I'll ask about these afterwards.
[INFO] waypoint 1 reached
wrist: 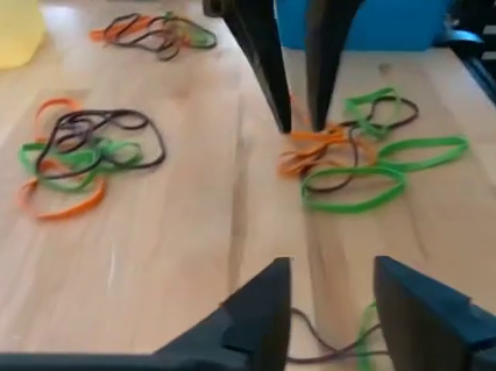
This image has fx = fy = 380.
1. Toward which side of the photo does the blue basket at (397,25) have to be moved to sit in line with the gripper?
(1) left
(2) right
1
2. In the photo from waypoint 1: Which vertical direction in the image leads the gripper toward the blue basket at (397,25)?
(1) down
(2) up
2
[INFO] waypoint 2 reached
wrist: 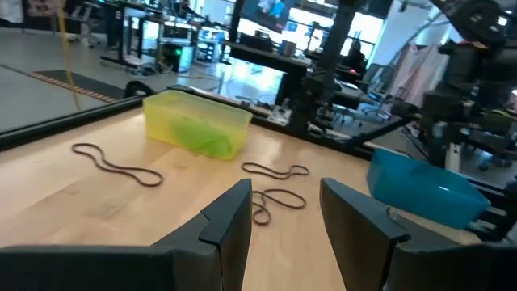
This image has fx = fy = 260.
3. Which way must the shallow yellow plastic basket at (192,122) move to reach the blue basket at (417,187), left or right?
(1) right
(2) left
1
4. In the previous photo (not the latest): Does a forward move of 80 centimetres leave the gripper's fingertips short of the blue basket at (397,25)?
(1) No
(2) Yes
1
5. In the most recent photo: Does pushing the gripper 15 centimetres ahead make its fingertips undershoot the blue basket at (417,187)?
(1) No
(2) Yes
2
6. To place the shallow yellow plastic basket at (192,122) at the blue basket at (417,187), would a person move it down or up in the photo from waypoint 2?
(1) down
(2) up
1
